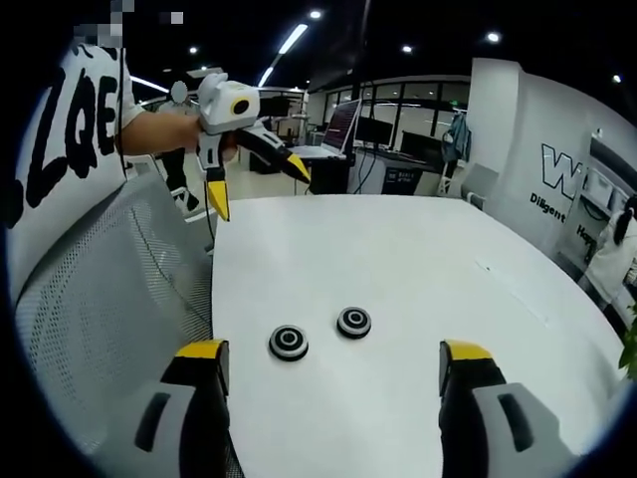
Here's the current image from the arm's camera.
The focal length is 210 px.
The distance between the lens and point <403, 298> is 31.9 centimeters.
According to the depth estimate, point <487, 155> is 168.0 centimeters from the camera.
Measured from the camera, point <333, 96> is 431.6 centimeters away.
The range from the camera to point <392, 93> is 330.4 centimeters.
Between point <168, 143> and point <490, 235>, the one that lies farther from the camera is point <490, 235>.
